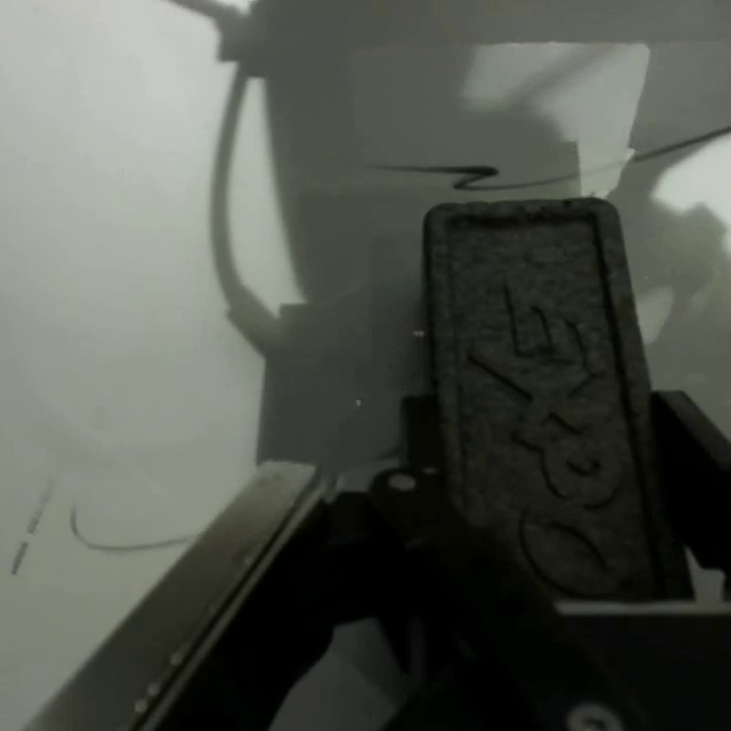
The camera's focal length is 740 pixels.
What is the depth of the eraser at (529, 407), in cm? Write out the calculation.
Physical size: about 4.4 cm
Edge pixels: (440, 425), (649, 384)
Size in pixels = sqrt((649 - 440)^2 + (425 - 384)^2) = 213 px
Depth = focal length * physical size / size in pixels = 740 * 4.4 / 213 = 15.3 cm
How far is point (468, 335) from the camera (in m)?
0.160
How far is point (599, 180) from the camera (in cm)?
20.4
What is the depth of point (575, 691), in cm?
7.3
